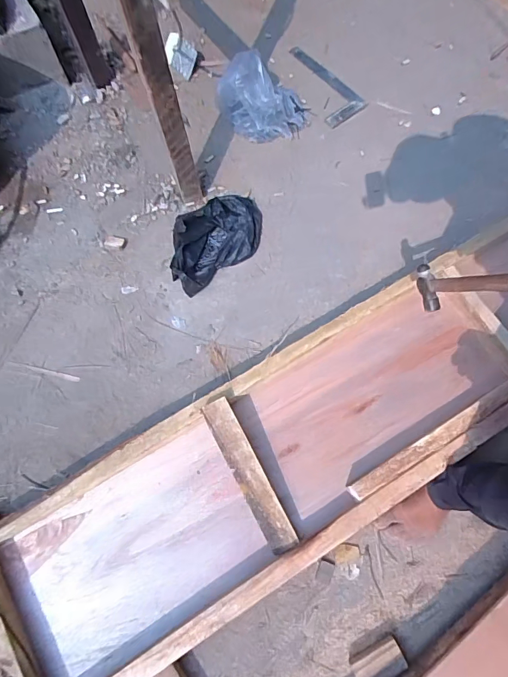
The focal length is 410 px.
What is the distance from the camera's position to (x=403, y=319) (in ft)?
3.252

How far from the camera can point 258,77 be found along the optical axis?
3.991ft

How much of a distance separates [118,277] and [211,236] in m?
0.271

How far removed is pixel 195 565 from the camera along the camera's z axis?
0.806 metres

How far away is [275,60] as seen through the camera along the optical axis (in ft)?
4.671

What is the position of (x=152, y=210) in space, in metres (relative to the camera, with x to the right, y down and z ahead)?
(-0.290, -0.363, 1.214)

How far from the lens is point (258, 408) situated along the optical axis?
92.1 centimetres

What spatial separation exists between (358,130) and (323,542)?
1.184m

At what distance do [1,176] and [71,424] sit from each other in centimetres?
77.5

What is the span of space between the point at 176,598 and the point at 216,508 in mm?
186

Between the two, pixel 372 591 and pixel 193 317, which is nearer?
pixel 372 591

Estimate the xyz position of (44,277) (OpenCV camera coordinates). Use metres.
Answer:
(-0.557, -0.158, 1.127)

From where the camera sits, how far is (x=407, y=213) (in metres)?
1.203

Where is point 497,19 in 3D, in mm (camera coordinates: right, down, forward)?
(821, -1069, 1443)

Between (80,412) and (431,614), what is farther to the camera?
(80,412)

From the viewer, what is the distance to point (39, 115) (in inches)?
51.84

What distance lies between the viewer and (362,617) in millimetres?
794

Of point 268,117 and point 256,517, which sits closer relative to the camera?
point 256,517

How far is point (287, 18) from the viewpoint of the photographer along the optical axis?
1.545m

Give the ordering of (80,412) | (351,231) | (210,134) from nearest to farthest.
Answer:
(80,412)
(351,231)
(210,134)

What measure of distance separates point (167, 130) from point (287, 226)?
38.7 centimetres

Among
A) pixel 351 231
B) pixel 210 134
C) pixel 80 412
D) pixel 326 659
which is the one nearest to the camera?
pixel 326 659

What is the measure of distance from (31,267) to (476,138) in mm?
1353
